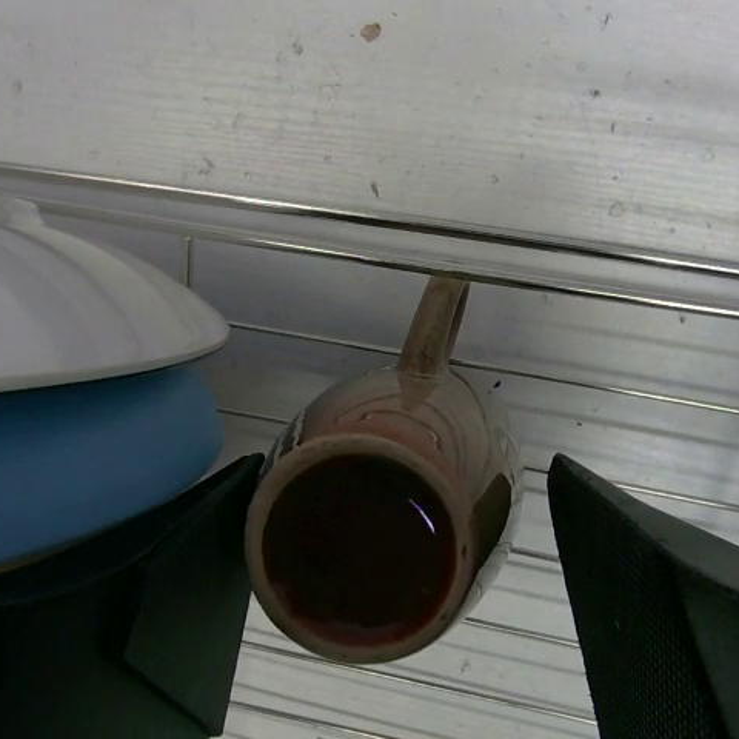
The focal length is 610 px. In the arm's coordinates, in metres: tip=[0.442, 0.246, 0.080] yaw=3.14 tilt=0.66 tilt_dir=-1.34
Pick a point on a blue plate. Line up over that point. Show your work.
Blue plate: pixel (16, 476)
Where the gripper would land: (403, 451)
Gap right in the picture ≈ -0.042 m
Gap up in the picture ≈ 0.020 m (measured in the arm's xy plane; from this camera angle, the point appears below the landing spot)
Picture right, in the arm's axes = (cos(yaw), sin(yaw)) = (cos(3.14), sin(3.14)) = (-1.000, 0.002)
Picture up, in the arm's axes = (-sin(yaw), cos(yaw)) = (-0.002, -1.000)
Move = gap right × picture right + gap up × picture up = -0.042 × (-1.000, 0.002) + 0.020 × (-0.002, -1.000) = (0.042, -0.020) m
New position = tip + move = (0.442, 0.246) + (0.042, -0.020) = (0.484, 0.226) m
Distance to move = √(0.042² + (-0.020)²) = 0.047 m
Lined up already (within 0.02 m)? 0.047 ≥ 0.02, so no
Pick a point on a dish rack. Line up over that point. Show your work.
Dish rack: pixel (679, 370)
Where the gripper would land: (403, 451)
Gap right in the picture ≈ 0.077 m
Gap up in the picture ≈ 0.010 m
Picture right, in the arm's axes = (cos(yaw), sin(yaw)) = (cos(3.14), sin(3.14)) = (-1.000, 0.002)
Picture up, in the arm's axes = (-sin(yaw), cos(yaw)) = (-0.002, -1.000)
Move = gap right × picture right + gap up × picture up = 0.077 × (-1.000, 0.002) + 0.010 × (-0.002, -1.000) = (-0.077, -0.010) m
New position = tip + move = (0.442, 0.246) + (-0.077, -0.010) = (0.365, 0.236) m
Distance to move = √((-0.077)² + (-0.010)²) = 0.078 m
Lined up already (within 0.02 m)? 0.078 ≥ 0.02, so no
